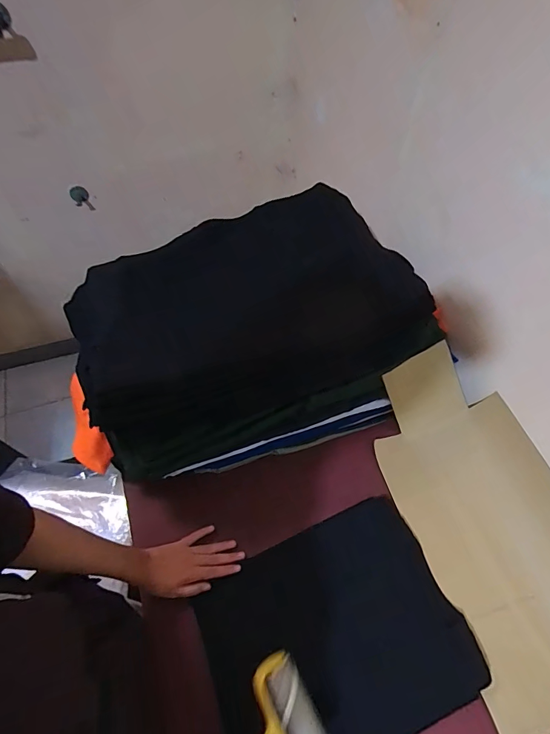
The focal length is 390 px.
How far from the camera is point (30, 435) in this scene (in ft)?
5.508

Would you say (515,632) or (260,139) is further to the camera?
(260,139)

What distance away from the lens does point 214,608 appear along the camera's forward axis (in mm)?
602

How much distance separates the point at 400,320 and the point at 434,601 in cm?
43.4

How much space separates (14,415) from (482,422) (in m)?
1.733

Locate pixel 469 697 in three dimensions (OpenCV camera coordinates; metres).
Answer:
(0.262, 0.446, 0.530)

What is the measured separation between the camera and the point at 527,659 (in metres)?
0.571

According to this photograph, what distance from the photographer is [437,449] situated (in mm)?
701

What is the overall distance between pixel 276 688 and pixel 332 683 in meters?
0.143

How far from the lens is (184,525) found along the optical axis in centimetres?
63.9

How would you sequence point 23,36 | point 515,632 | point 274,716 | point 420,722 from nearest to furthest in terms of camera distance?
point 274,716 → point 420,722 → point 515,632 → point 23,36

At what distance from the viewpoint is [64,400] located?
1.661 m

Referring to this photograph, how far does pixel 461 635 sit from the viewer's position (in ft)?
1.875

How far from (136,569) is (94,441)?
0.264 m

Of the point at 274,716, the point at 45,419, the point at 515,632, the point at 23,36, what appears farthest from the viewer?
the point at 45,419

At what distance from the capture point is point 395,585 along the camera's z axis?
0.625 metres

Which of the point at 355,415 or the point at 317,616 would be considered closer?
the point at 317,616

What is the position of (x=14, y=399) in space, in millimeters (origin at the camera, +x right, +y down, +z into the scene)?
(-1107, 138, 1665)

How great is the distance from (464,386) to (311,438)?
297 mm

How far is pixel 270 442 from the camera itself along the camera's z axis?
2.229ft

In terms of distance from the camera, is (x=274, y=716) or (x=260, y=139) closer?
(x=274, y=716)

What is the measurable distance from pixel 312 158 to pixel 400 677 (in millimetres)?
1360

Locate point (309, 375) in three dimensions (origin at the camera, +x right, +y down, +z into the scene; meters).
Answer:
(0.052, 0.012, 0.595)
